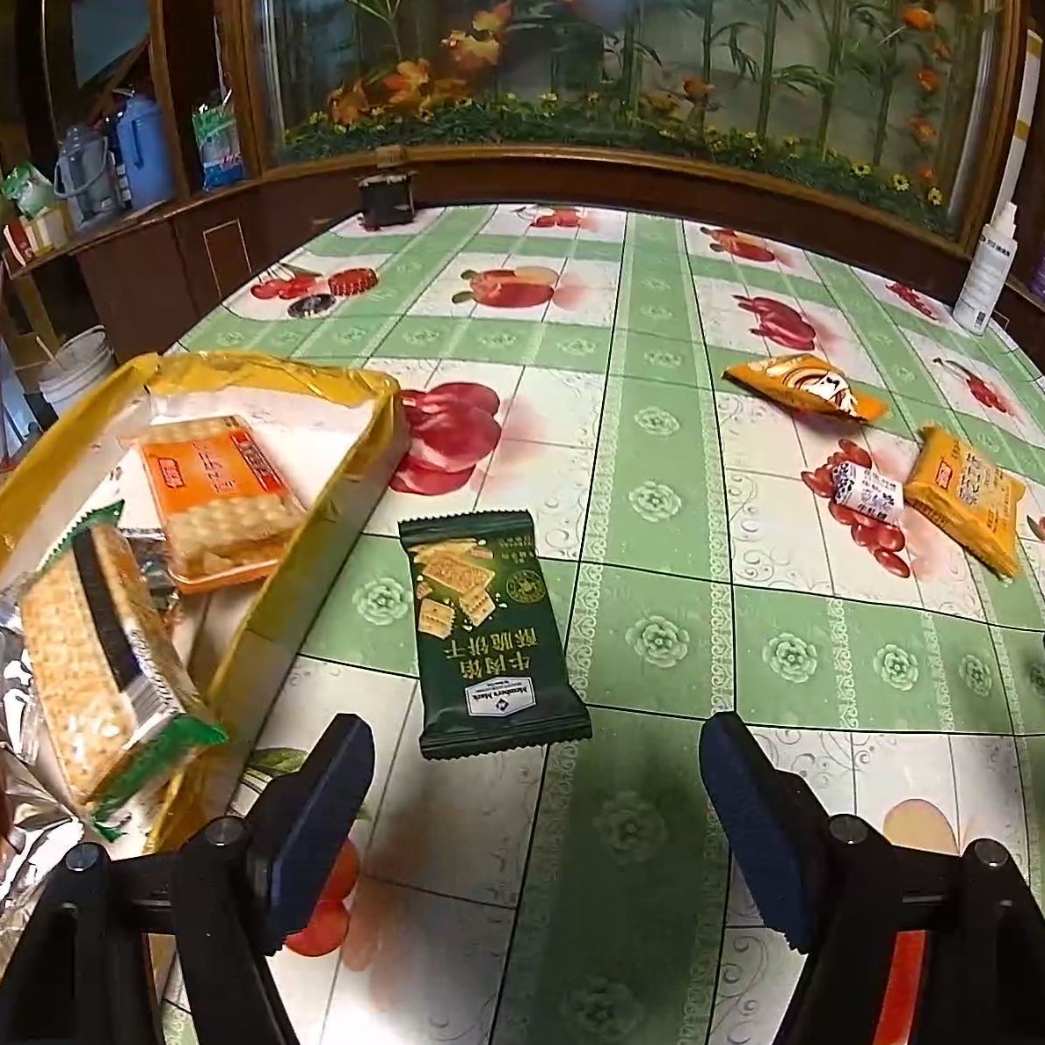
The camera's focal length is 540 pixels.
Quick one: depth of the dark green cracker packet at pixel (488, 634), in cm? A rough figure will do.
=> about 18 cm
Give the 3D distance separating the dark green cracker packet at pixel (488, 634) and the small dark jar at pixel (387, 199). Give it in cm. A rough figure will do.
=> about 51 cm
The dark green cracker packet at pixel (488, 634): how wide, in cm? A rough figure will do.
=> about 5 cm
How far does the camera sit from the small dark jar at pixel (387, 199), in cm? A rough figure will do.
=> about 45 cm
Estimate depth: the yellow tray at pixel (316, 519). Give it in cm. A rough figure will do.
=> about 17 cm
